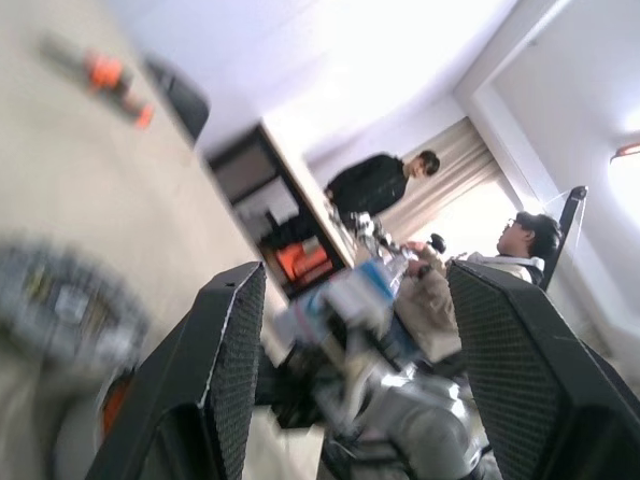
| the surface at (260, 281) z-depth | 4 inches |
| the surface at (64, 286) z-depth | 9 inches |
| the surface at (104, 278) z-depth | 10 inches |
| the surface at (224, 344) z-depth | 3 inches |
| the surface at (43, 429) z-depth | 7 inches |
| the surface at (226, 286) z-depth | 3 inches |
